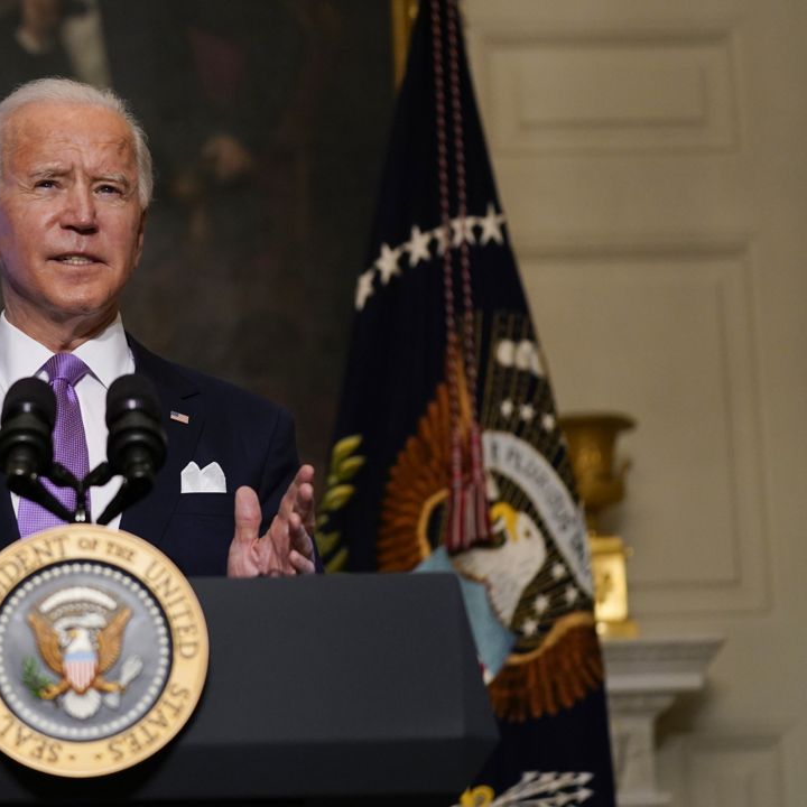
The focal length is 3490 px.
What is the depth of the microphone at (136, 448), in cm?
345.5
